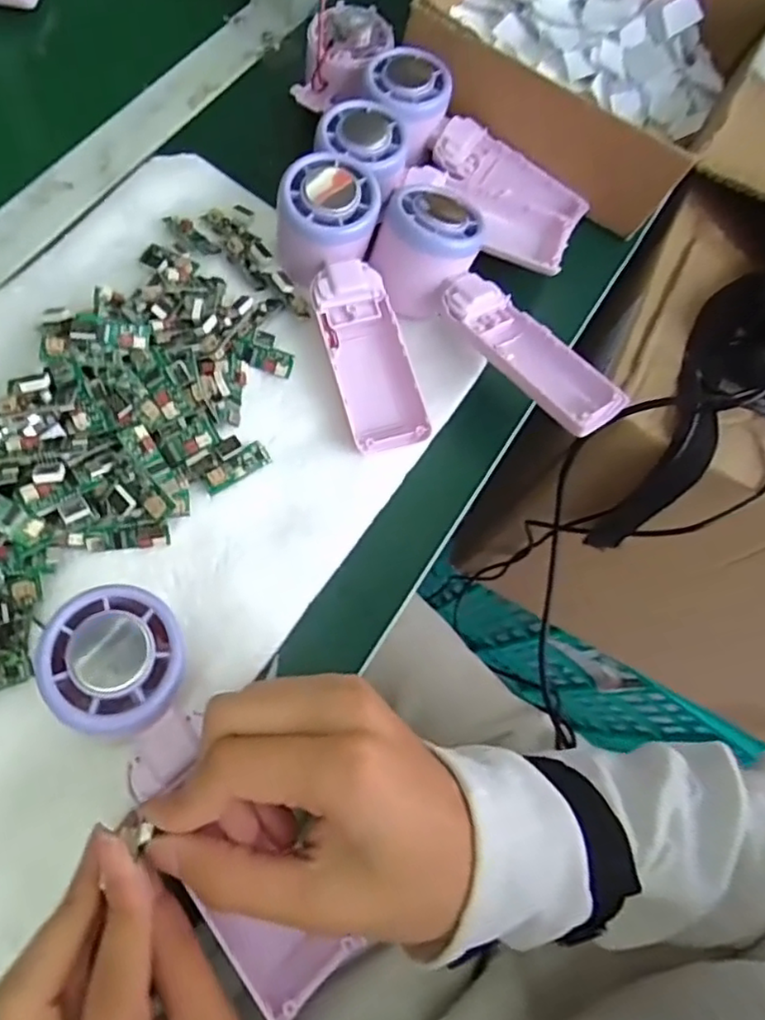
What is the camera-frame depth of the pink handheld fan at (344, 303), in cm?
36.4
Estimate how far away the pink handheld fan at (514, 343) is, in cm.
34.6
